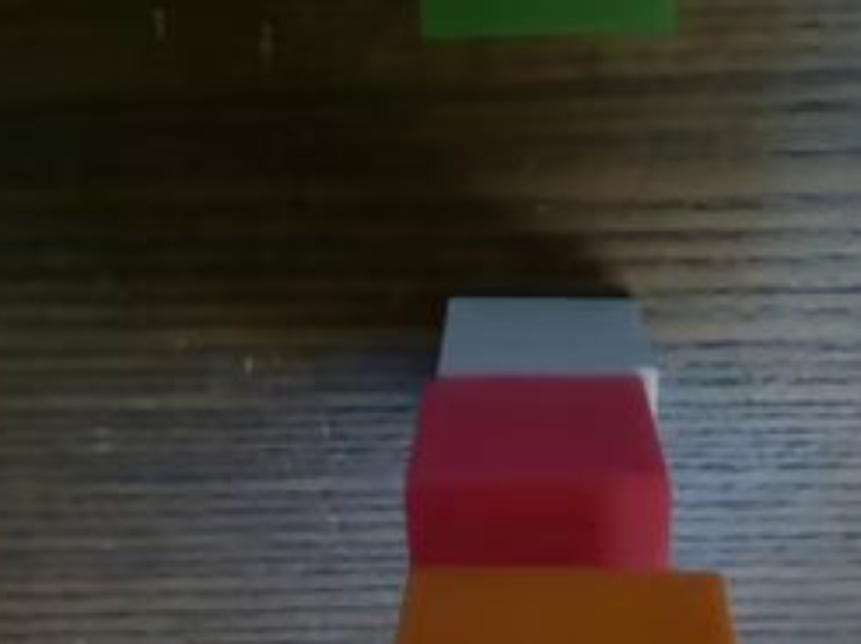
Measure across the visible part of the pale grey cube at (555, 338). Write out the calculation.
True span: about 2.7 cm
Opposite edges: (441, 329), (650, 347)
Span in pixels = sqrt((650 - 441)^2 + (347 - 329)^2) = 210 px
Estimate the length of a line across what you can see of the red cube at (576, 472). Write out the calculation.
True span: about 2.4 cm
Opposite edges: (411, 472), (666, 472)
Span in pixels = 666 - 411 = 255 px
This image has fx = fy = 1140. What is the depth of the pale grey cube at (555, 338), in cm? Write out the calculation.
Depth = focal length * true span / span in pixels = 1140 * 2.7 / 210 = 14.7 cm
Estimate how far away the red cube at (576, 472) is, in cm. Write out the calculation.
Depth = focal length * true span / span in pixels = 1140 * 2.4 / 255 = 10.7 cm
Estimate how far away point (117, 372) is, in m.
0.156
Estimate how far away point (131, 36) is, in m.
0.137
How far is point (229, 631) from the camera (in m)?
0.175
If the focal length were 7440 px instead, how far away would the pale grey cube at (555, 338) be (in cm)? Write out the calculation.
Depth = focal length * true span / span in pixels = 7440 * 2.7 / 210 = 95.7 cm
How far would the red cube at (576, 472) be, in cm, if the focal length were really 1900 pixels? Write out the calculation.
Depth = focal length * true span / span in pixels = 1900 * 2.4 / 255 = 17.9 cm
